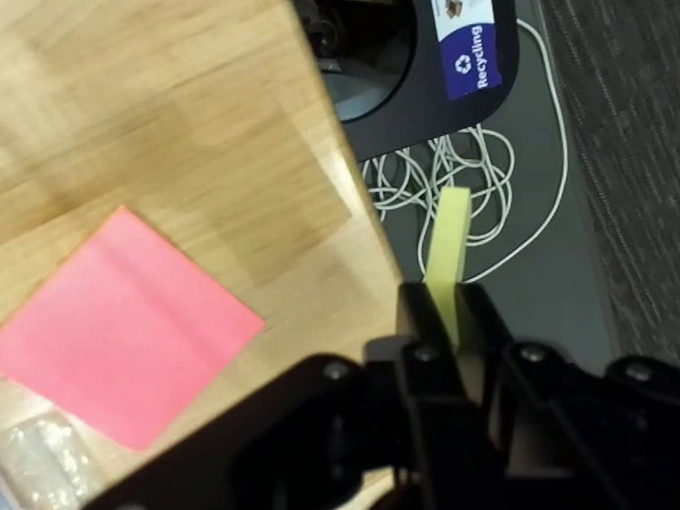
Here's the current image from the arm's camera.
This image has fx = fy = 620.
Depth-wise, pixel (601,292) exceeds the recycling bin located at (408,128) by 899 mm.
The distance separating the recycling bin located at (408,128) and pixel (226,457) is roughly 702 mm.
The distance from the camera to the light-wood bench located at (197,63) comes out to 224 mm.
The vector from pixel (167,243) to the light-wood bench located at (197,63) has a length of 68 mm.
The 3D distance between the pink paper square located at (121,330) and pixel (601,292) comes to 1622 mm.
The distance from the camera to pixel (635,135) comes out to 1539 mm.
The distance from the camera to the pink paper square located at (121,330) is 242 mm.
